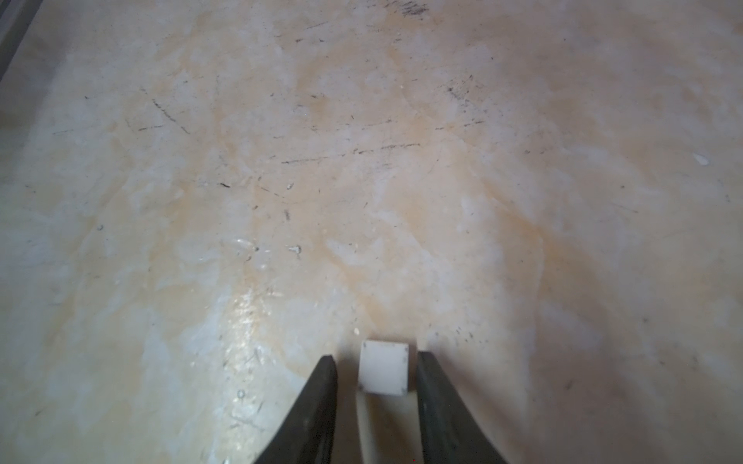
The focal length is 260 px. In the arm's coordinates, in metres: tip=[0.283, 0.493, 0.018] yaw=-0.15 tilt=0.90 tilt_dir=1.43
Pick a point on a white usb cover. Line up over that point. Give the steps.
White usb cover: pixel (383, 368)
Where the gripper would land: (375, 376)
Error right in the picture ≈ 0.004 m
Error up in the picture ≈ 0.003 m
Picture right, in the arm's axes = (cos(yaw), sin(yaw)) = (cos(-0.15), sin(-0.15)) = (0.989, -0.149)
Picture up, in the arm's axes = (-sin(yaw), cos(yaw)) = (0.149, 0.989)
Move = error right × picture right + error up × picture up = 0.004 × (0.989, -0.149) + 0.003 × (0.149, 0.989) = (0.004, 0.002) m
Target = tip + move = (0.283, 0.493) + (0.004, 0.002) = (0.287, 0.495) m
Distance to move = √(0.004² + 0.002²) = 0.004 m
Lined up to begin with (within 0.02 m)? 0.004 < 0.02, so yes
